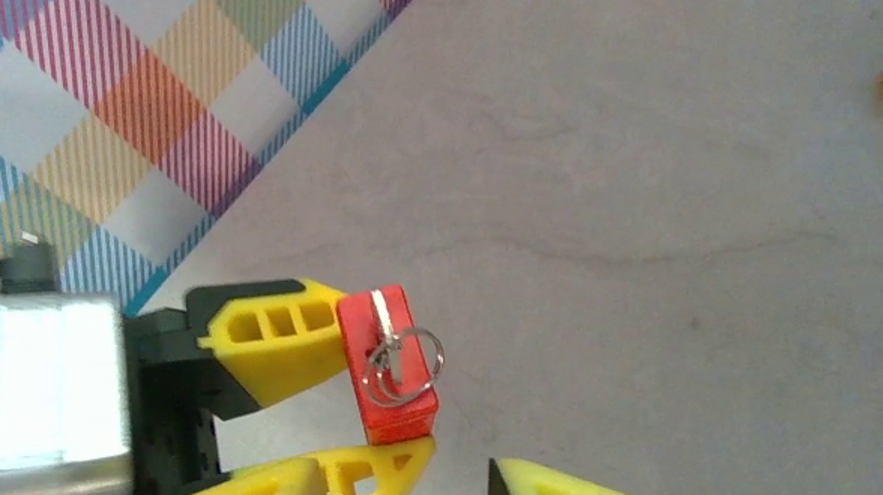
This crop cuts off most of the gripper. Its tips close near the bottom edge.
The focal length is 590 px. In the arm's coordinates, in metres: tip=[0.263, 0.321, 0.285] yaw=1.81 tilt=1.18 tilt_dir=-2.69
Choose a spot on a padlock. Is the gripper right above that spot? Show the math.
Padlock: pixel (400, 401)
Where the gripper would land: below the image
Gap right in the image ≈ -0.023 m
Gap up in the image ≈ 0.040 m
Image right, in the arm's axes = (cos(yaw), sin(yaw)) = (cos(1.81), sin(1.81)) = (-0.237, 0.972)
Image up, in the arm's axes = (-sin(yaw), cos(yaw)) = (-0.972, -0.237)
Move = gap right × image right + gap up × image up = -0.023 × (-0.237, 0.972) + 0.040 × (-0.972, -0.237) = (-0.033, -0.032) m
New position = tip + move = (0.263, 0.321) + (-0.033, -0.032) = (0.230, 0.289) m
Distance to move = √((-0.033)² + (-0.032)²) = 0.046 m
Lined up (within 0.02 m)? 0.046 ≥ 0.02, so no
